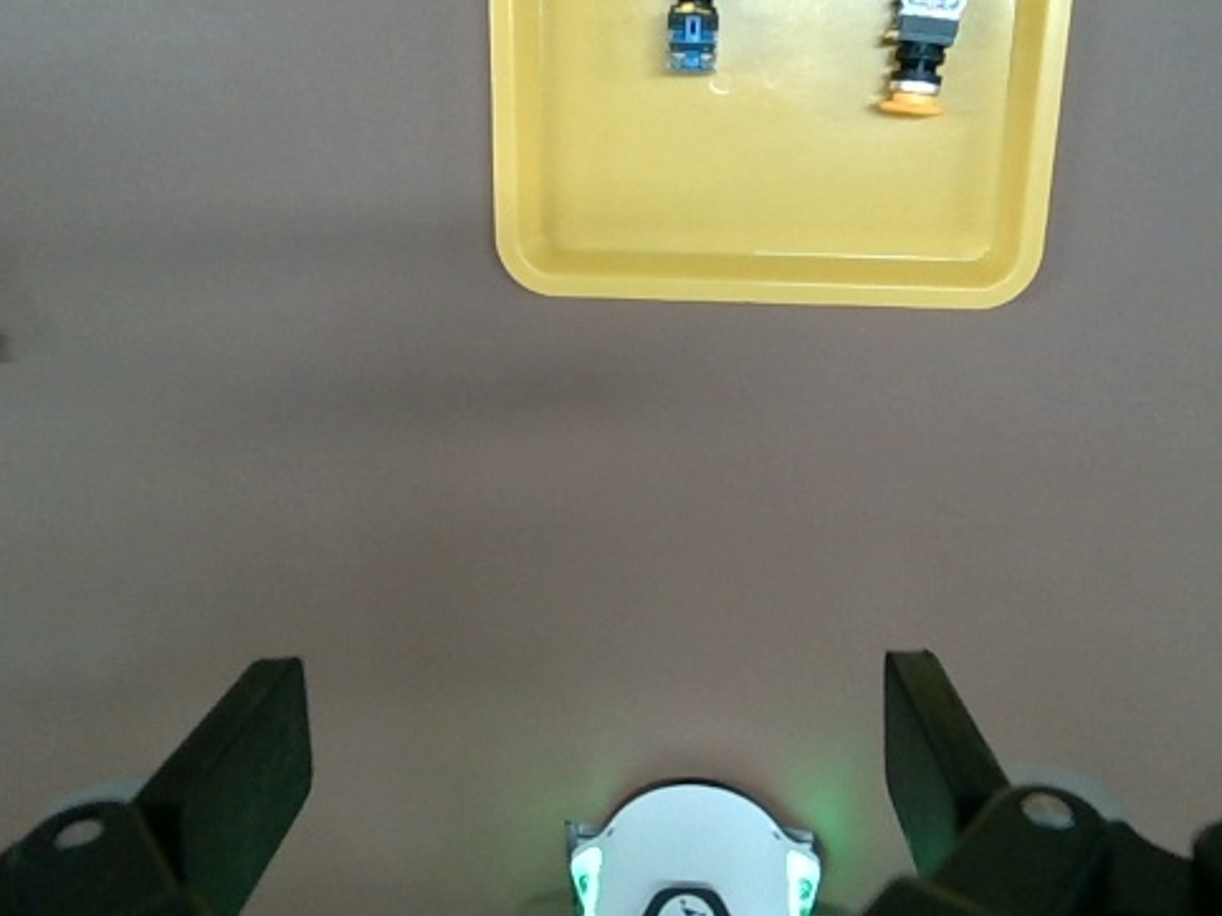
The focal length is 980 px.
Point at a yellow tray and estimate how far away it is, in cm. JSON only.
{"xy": [757, 208], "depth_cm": 61.8}
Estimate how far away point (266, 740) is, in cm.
13.4
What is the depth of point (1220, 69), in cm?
57.3
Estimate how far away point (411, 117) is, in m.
0.62
